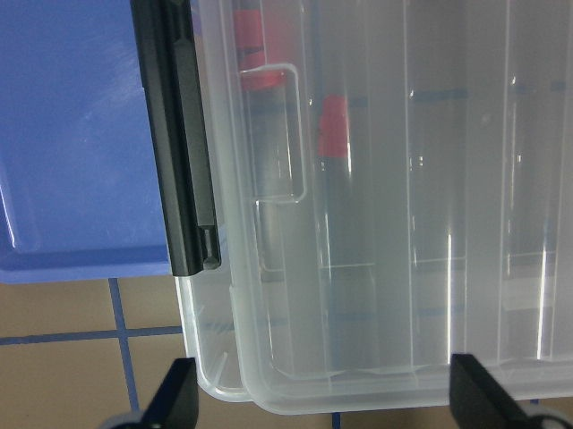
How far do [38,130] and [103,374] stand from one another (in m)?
0.292

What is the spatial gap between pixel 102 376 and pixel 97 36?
0.388 m

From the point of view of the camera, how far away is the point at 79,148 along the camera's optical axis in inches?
17.42

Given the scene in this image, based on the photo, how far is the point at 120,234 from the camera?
0.465 metres

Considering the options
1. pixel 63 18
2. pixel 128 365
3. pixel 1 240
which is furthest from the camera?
pixel 128 365

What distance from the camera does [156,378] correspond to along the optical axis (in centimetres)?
50.6

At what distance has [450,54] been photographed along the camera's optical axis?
42.0 cm

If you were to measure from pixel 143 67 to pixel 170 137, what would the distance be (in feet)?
0.142

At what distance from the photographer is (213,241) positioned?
0.926 ft

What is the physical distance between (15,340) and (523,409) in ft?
1.826

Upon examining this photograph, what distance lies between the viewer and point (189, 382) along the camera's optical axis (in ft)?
0.437

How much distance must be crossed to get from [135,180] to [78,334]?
0.663 ft

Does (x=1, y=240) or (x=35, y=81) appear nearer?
(x=35, y=81)

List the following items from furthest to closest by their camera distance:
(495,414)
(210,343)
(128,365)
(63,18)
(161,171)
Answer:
(128,365) > (63,18) > (210,343) > (161,171) > (495,414)

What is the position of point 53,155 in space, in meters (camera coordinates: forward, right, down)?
(0.444, -0.256, -0.062)

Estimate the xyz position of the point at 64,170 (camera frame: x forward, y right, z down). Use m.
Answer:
(0.448, -0.245, -0.047)

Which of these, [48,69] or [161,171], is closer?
[161,171]

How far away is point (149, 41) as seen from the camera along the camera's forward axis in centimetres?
24.6

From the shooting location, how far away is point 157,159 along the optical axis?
10.29 inches

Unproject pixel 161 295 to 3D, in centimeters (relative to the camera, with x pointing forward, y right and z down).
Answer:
(48.0, -15.2, 9.4)

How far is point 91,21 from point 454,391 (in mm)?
445

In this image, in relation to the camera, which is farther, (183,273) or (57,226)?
(57,226)

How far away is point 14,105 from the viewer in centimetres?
43.0
